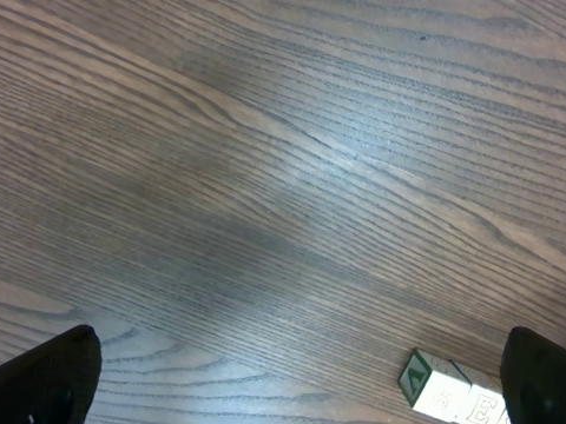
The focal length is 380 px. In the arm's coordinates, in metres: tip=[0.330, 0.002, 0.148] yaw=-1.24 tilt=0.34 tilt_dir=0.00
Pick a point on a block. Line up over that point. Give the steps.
Block: at (433, 384)
Spot straight below the gripper: (266, 232)
Gap right in the image: about 0.104 m
Gap up in the image: about -0.096 m
Image right, in the arm's axes = (cos(yaw), sin(yaw)) = (cos(-1.24), sin(-1.24)) = (0.325, -0.946)
Image up, in the arm's axes = (-sin(yaw), cos(yaw)) = (0.946, 0.325)
Move = gap right * image right + gap up * image up = 0.104 * (0.325, -0.946) + (-0.096) * (0.946, 0.325) = (-0.057, -0.130) m
New position = tip + move = (0.330, 0.002) + (-0.057, -0.130) = (0.273, -0.128) m
Distance to move = sqrt((-0.057)^2 + (-0.130)^2) = 0.142 m
Lined up before moving (within 0.02 m)? 0.142 >= 0.02, so no
